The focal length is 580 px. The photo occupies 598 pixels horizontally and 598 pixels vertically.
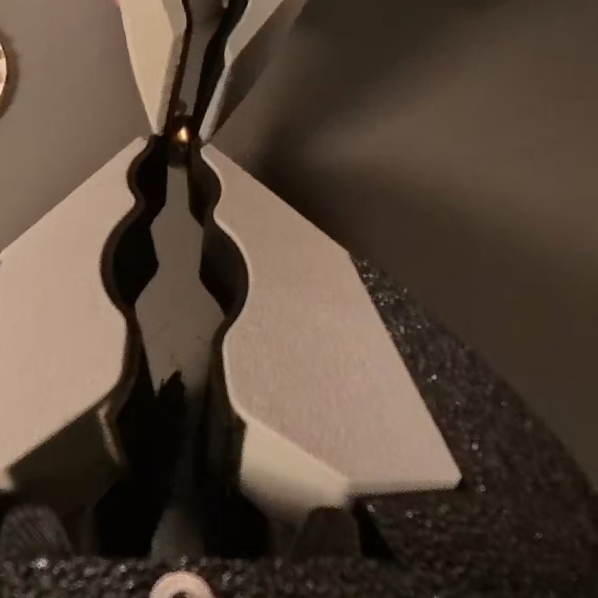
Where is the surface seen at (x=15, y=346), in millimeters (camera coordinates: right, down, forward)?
(-39, 7, 75)

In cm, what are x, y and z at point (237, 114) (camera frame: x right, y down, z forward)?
(-2.0, -6.1, 18.2)

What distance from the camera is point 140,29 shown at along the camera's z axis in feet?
0.414

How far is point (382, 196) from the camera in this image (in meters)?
0.185

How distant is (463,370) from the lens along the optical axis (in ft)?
0.281

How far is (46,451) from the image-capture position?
65mm

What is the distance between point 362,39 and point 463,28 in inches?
1.54

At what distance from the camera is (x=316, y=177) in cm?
18.1

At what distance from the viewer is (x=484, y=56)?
0.214m

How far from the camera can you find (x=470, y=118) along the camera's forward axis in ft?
0.664

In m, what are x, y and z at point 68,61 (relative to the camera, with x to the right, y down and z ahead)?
(-0.077, -0.079, 0.173)

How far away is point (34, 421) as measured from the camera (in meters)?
0.067

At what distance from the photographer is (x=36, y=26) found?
0.175 meters
